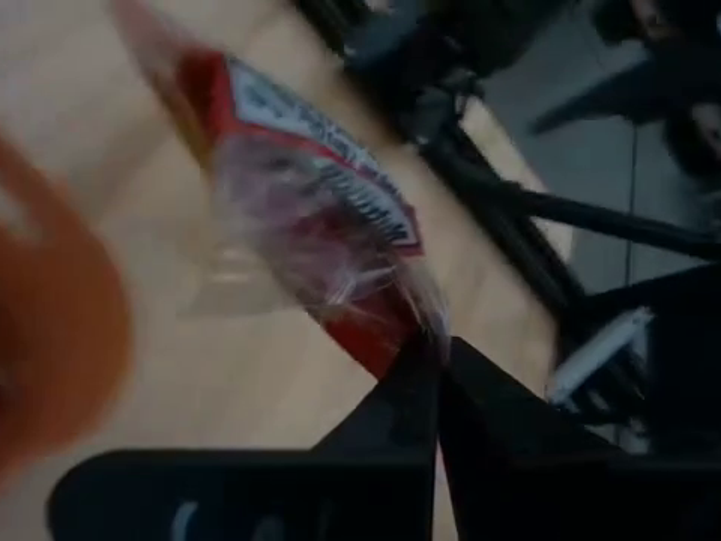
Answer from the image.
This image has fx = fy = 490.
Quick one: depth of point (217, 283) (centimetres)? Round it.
Roughly 33 cm.
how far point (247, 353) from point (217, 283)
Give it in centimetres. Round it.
They're about 5 cm apart.
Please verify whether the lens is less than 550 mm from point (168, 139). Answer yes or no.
yes
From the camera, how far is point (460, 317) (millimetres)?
The camera is 489 mm from point (460, 317).
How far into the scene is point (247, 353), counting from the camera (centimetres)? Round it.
Close to 33 cm.
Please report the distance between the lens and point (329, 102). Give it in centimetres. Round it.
Maybe 45 cm.
